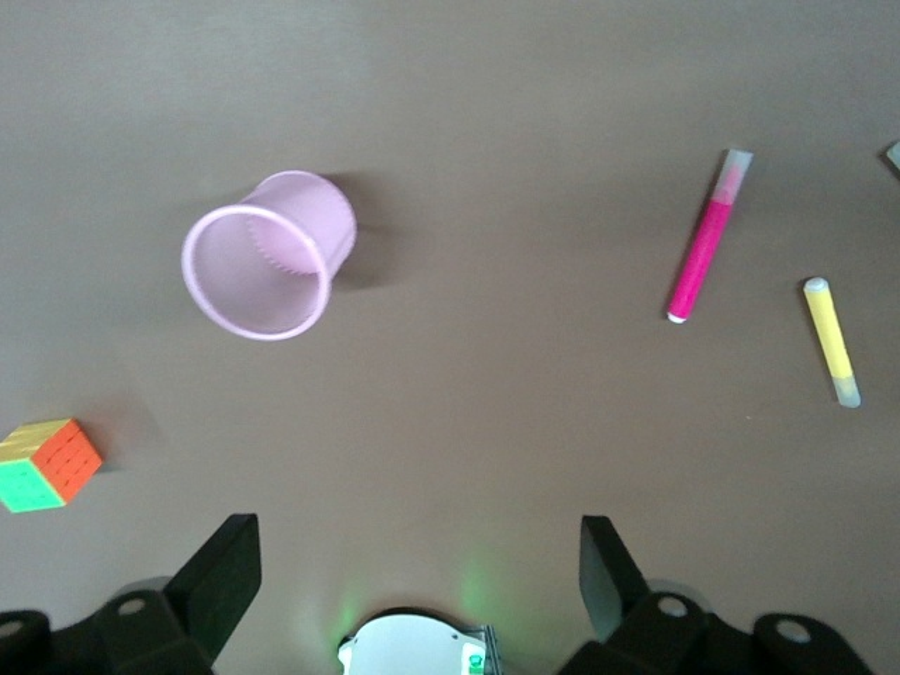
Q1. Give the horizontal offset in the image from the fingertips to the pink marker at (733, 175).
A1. Measured sideways from the fingers, the position of the pink marker at (733, 175) is 8.0 in to the right.

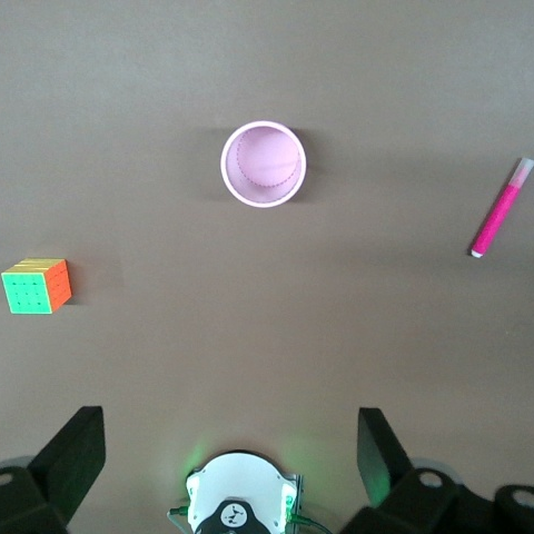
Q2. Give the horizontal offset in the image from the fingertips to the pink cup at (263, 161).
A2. Measured sideways from the fingers, the position of the pink cup at (263, 161) is 0.6 in to the right.

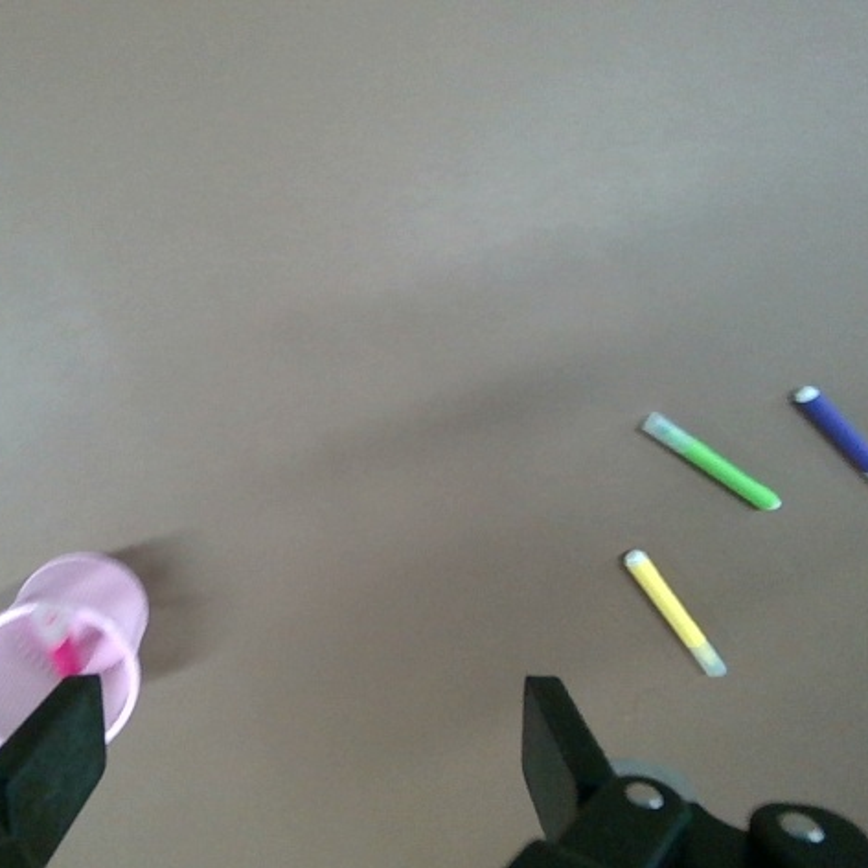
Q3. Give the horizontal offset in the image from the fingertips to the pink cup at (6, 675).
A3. Measured sideways from the fingers, the position of the pink cup at (6, 675) is 7.8 in to the left.

